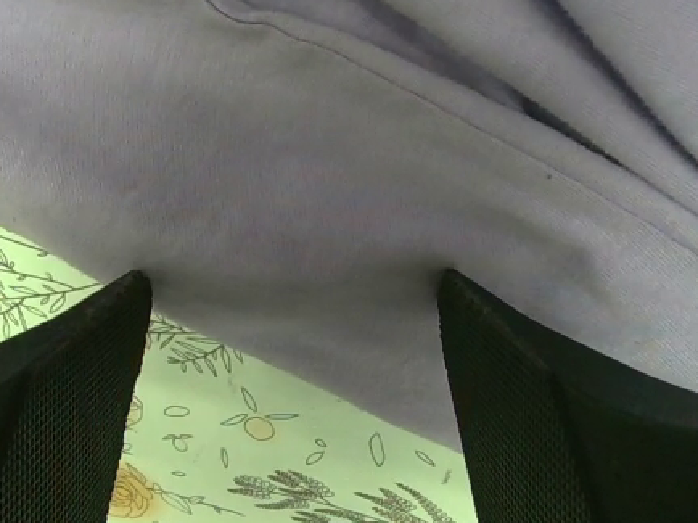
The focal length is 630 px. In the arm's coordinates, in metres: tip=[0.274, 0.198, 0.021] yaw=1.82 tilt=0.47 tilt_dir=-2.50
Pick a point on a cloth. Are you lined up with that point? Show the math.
Cloth: at (291, 63)
Where the gripper would land: (293, 282)
Gap right in the picture ≈ 0.000 m
Gap up in the picture ≈ 0.053 m
Picture right, in the arm's axes = (cos(yaw), sin(yaw)) = (cos(1.82), sin(1.82)) = (-0.247, 0.969)
Picture up, in the arm's axes = (-sin(yaw), cos(yaw)) = (-0.969, -0.247)
Move = gap right * picture right + gap up * picture up = 0.000 * (-0.247, 0.969) + 0.053 * (-0.969, -0.247) = (-0.051, -0.013) m
New position = tip + move = (0.274, 0.198) + (-0.051, -0.013) = (0.223, 0.185) m
Distance to move = sqrt((-0.051)^2 + (-0.013)^2) = 0.053 m
Lined up (within 0.02 m)? 0.053 >= 0.02, so no
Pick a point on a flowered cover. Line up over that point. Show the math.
Flowered cover: at (256, 478)
Where the gripper would land: (293, 282)
Gap right in the picture ≈ -0.014 m
Gap up in the picture ≈ -0.080 m
Picture right, in the arm's axes = (cos(yaw), sin(yaw)) = (cos(1.82), sin(1.82)) = (-0.247, 0.969)
Picture up, in the arm's axes = (-sin(yaw), cos(yaw)) = (-0.969, -0.247)
Move = gap right * picture right + gap up * picture up = -0.014 * (-0.247, 0.969) + (-0.080) * (-0.969, -0.247) = (0.081, 0.006) m
New position = tip + move = (0.274, 0.198) + (0.081, 0.006) = (0.355, 0.204) m
Distance to move = sqrt(0.081^2 + 0.006^2) = 0.081 m
Already lined up (within 0.02 m)? 0.081 >= 0.02, so no
